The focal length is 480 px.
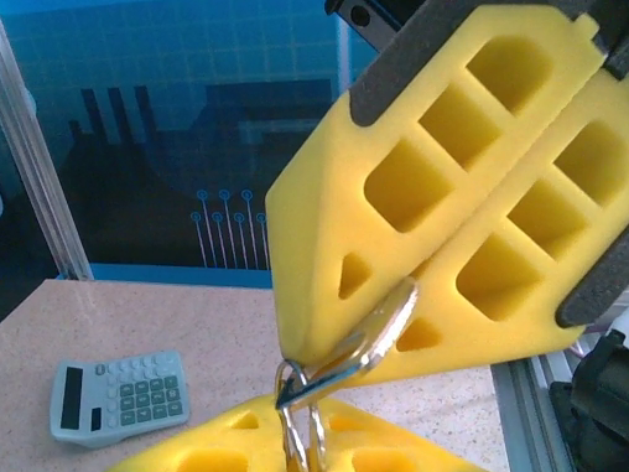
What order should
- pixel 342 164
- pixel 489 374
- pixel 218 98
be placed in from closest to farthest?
pixel 342 164
pixel 489 374
pixel 218 98

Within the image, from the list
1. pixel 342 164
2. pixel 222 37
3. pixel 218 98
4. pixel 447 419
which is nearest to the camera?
pixel 342 164

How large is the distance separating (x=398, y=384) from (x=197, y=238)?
0.410m

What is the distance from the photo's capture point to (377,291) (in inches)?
2.65

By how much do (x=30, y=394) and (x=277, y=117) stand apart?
1.577ft

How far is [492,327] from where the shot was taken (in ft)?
0.228

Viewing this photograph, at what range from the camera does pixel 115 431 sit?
492mm

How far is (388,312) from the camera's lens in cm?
6.5

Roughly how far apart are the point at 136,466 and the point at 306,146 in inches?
2.04

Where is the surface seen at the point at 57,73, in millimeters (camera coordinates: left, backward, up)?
(374, -684, 237)

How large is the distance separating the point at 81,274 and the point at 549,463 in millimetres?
761

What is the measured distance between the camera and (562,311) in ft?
0.231

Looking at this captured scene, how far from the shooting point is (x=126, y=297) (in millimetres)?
743

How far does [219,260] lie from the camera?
0.807m

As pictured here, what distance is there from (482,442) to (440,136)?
0.487 metres

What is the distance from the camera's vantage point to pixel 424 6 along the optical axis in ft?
0.225

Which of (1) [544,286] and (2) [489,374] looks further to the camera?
(2) [489,374]

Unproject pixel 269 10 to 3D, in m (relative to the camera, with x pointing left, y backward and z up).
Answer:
(0.056, -0.597, 0.278)

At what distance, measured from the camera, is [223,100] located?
2.184 feet

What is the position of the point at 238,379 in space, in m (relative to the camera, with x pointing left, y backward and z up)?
(0.093, -0.579, -0.175)

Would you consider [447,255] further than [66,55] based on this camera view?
No

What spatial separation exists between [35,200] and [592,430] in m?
0.807

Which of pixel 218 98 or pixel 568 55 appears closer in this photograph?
pixel 568 55
